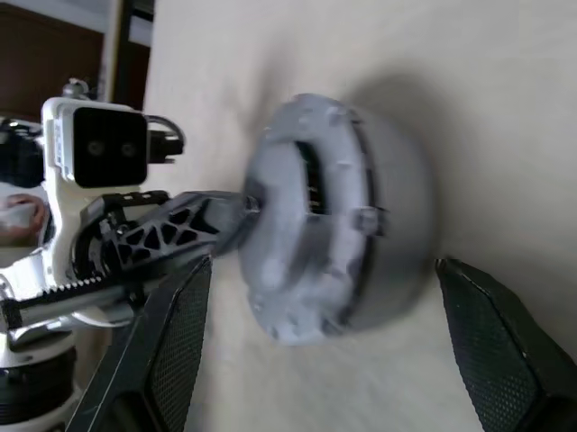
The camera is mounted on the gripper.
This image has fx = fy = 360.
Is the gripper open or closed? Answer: Open
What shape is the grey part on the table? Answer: Roughly a short cylinder
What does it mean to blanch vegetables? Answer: Boil briefly, then chill in ice water
distance from the surface at [556, 315] to the point located at [397, 217] (cm)? Answer: 4.6
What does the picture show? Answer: A robot arm and a round grey mechanical part on a pale surface, seen between two black gripper fingers.
